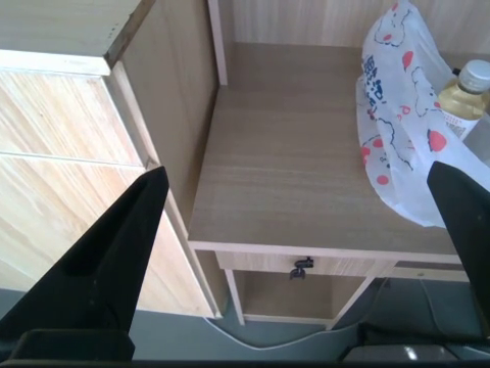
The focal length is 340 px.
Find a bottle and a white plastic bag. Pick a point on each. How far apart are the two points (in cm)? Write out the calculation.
Bottle: pixel (463, 97), depth ≈ 43.9 cm
White plastic bag: pixel (406, 138), depth ≈ 46.7 cm
Gap in the image plane ≈ 7.9 cm
Depth gap = 46.7 − 43.9 = 2.8 cm
Total distance = √(gap in the image plane² + depth gap²) = √(7.9² + 2.8²) = 8.4 cm
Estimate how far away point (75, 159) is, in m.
0.418
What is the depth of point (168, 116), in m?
0.447
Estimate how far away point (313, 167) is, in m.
0.555
